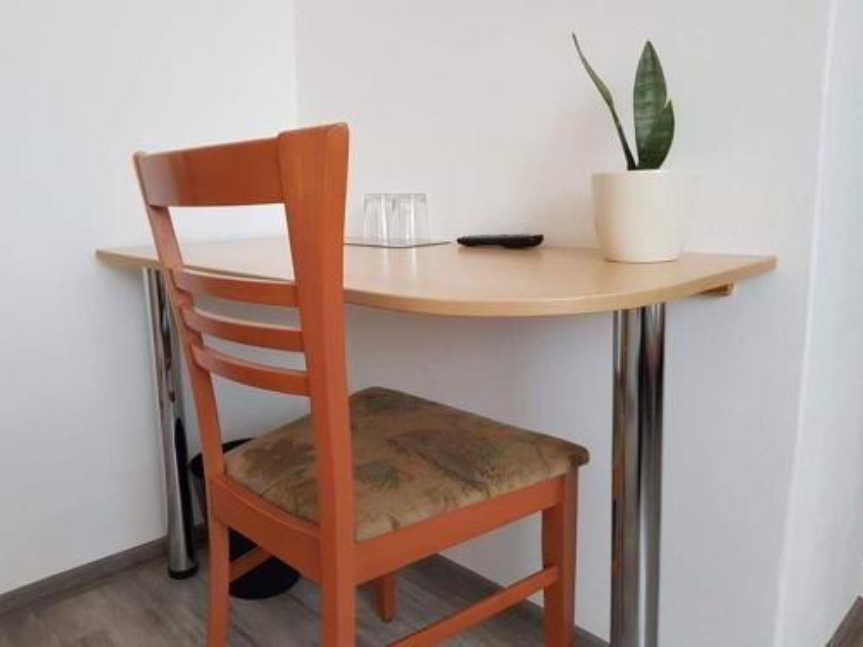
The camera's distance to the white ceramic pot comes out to 1.4m.
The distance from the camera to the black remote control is 1.7m.
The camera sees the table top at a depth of 1.4m.
